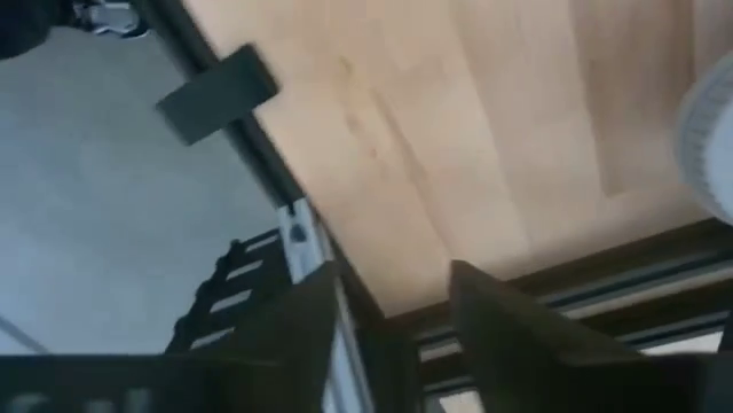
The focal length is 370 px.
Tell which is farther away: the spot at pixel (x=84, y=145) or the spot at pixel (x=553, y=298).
Farther: the spot at pixel (x=84, y=145)
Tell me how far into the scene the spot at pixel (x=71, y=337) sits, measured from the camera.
Its depth is about 157.0 cm.
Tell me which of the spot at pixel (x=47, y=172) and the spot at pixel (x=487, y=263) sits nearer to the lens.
I'd say the spot at pixel (x=487, y=263).
